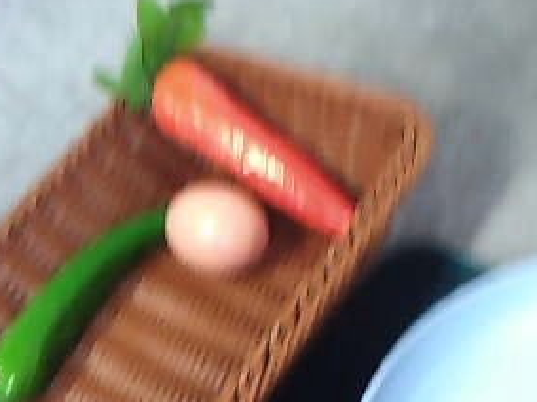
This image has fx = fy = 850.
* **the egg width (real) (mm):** 52
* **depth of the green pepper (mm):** 420
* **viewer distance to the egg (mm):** 429
